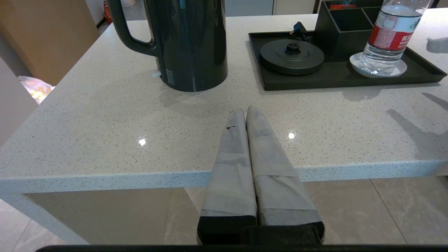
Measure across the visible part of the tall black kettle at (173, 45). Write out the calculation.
Actual size ~ 17.5 cm
Endpoints: (126, 45), (225, 45)
Size in the image = 225 - 126 = 99 px
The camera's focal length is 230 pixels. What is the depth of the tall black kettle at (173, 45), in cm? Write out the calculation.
Distance = focal length * actual size / size in the image = 230 * 17.5 / 99 = 40.7 cm
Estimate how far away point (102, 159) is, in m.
0.338
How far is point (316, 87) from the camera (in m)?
0.444
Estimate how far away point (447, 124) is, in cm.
36.6
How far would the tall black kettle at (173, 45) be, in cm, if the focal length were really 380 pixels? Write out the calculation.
Distance = focal length * actual size / size in the image = 380 * 17.5 / 99 = 67.2 cm
